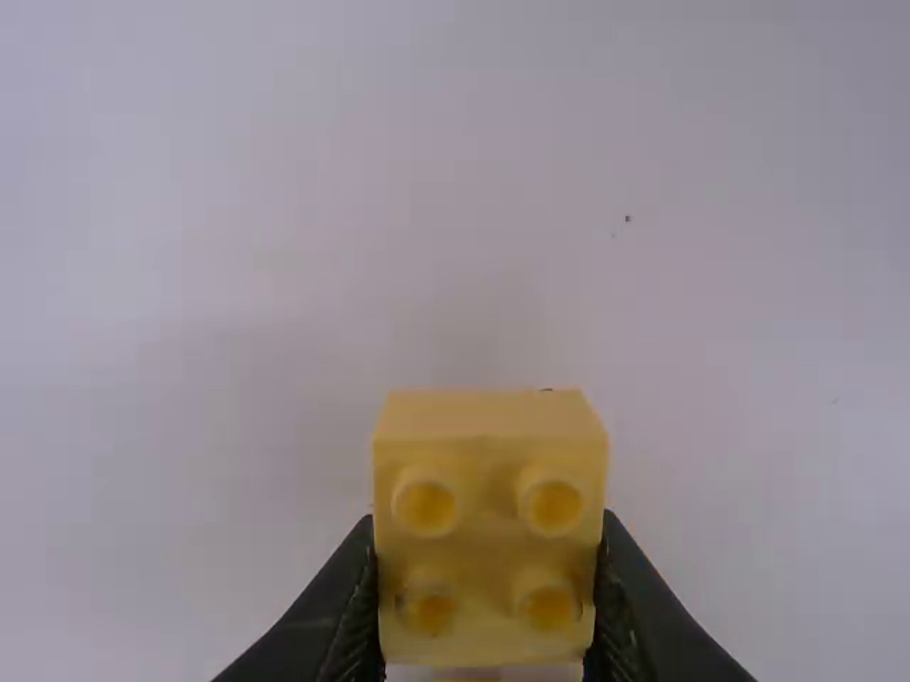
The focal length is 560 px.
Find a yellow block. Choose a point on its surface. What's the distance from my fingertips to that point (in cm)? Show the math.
Where the fingertips would meet: at (470, 547), depth ~ 9.5 cm
Yellow block: at (491, 479), depth ~ 8.1 cm
Forward = object depth - fingertip depth = 8.1 - 9.5 = -1.4 cm
Right of the fingertips ~ 0.3 cm
Down from the fingertips ~ -1.5 cm
Total distance = sqrt(forward**2 + right**2 + down**2) = sqrt((-1.4)**2 + 0.3**2 + (-1.5)**2) = 2.1 cm
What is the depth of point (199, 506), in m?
0.15
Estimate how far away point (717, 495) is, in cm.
15.1
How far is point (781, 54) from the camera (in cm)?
14.9
